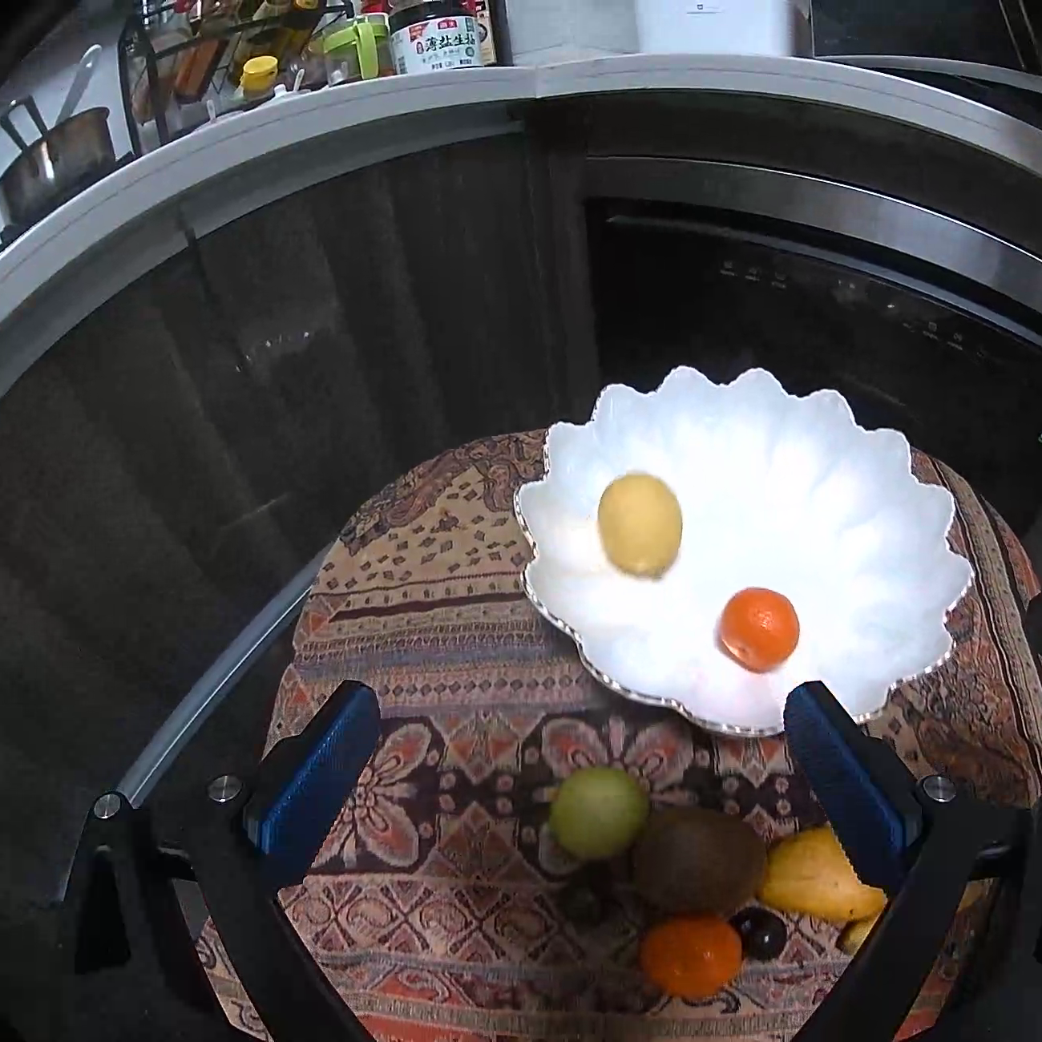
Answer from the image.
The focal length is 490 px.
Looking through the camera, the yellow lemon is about 29.1cm away.
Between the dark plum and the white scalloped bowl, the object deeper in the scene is the white scalloped bowl.
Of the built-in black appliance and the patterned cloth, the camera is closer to the patterned cloth.
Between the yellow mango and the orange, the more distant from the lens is the orange.
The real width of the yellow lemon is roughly 5.4cm.
